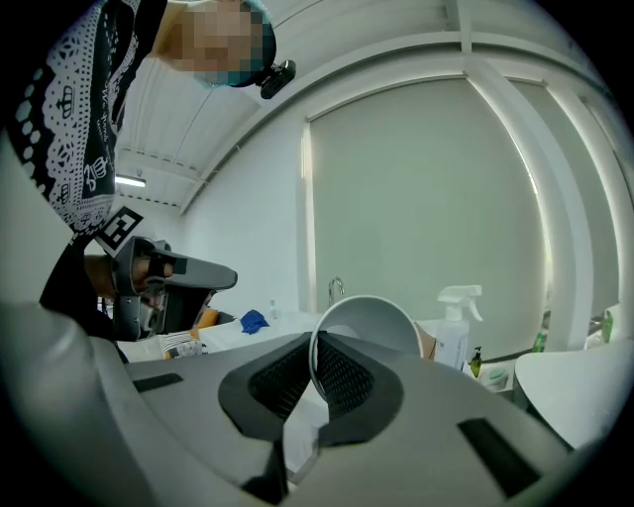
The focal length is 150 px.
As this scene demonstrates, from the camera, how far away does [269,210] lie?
3.634ft

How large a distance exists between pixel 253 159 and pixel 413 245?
5.565 feet

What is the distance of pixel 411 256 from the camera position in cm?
72.7

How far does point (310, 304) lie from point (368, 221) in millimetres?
666

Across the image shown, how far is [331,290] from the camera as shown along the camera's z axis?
695 millimetres

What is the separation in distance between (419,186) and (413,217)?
194 mm

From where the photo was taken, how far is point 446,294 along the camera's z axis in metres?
0.221

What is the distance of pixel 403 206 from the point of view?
75.5 cm

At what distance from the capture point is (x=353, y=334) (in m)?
0.126

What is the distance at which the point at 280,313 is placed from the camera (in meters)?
0.921

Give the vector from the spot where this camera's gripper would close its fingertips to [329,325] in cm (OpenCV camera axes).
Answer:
(1.8, 0.5, 1.7)

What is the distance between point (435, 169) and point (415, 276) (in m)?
0.640

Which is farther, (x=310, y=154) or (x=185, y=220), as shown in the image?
(x=185, y=220)

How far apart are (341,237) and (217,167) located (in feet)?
8.005

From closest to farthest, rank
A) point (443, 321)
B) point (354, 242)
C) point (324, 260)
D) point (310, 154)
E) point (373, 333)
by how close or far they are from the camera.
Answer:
1. point (373, 333)
2. point (443, 321)
3. point (354, 242)
4. point (324, 260)
5. point (310, 154)

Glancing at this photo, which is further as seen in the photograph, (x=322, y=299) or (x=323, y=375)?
(x=322, y=299)

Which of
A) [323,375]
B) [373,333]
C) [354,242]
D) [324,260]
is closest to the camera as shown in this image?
[323,375]

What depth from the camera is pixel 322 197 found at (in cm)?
105.3

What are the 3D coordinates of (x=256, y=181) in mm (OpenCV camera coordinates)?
(-585, -743, 1262)

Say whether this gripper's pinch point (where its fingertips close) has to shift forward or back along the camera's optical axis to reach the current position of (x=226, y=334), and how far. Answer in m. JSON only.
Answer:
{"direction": "forward", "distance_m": 0.505}

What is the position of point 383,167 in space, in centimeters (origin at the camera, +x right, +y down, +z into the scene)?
(42.7, -58.8, 81.7)

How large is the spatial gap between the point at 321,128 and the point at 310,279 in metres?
1.352

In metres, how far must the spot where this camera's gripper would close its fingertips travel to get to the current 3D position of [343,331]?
0.038

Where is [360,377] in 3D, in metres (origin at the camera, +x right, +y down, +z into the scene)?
(0.021, 0.059, 0.060)

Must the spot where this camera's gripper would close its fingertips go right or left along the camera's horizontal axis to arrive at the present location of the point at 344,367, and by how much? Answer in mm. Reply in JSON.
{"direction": "right", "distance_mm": 22}

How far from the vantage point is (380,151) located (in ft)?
2.702

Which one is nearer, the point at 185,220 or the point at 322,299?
the point at 322,299
